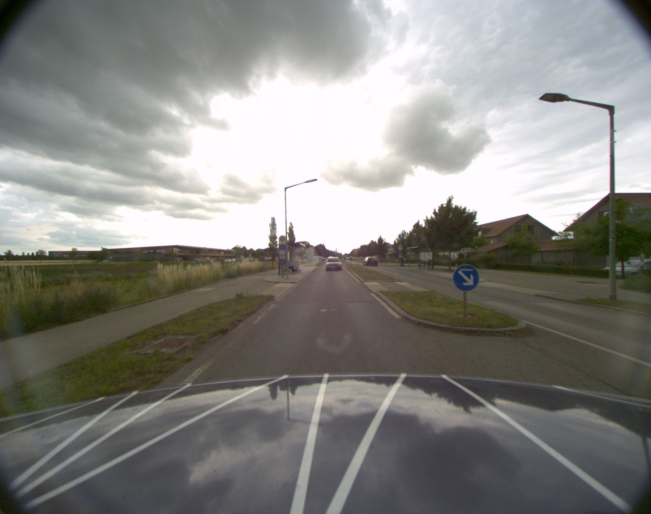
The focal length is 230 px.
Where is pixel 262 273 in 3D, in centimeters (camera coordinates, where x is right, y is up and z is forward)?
(-648, -136, 2284)

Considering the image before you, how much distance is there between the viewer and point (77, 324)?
6183 millimetres

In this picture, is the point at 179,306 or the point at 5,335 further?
the point at 179,306

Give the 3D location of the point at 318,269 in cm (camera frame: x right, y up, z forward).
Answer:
(-109, -124, 2953)

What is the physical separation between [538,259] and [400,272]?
31.6 meters

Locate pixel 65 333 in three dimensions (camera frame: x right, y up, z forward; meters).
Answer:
(-6.49, -1.83, 5.68)

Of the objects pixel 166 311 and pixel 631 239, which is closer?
pixel 166 311

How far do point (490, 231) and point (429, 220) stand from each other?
40556mm

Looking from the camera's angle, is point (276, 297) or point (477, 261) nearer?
point (276, 297)

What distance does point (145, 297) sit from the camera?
9.24 meters

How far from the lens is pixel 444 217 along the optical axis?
2073 centimetres

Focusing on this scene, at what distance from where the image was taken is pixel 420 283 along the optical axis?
14061 mm

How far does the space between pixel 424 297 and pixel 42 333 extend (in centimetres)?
1103

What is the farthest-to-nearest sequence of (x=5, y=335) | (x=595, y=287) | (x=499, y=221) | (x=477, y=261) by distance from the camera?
1. (x=499, y=221)
2. (x=477, y=261)
3. (x=595, y=287)
4. (x=5, y=335)

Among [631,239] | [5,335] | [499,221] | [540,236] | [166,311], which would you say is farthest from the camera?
[499,221]

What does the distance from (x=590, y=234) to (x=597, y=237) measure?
404mm

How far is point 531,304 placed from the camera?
319 inches

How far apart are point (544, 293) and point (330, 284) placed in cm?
998

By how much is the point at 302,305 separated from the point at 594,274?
68.0 feet

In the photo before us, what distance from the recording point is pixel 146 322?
6.24 meters

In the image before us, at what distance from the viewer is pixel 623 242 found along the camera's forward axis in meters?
14.1

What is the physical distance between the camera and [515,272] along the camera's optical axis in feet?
67.9

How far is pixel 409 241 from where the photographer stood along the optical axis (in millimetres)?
32401
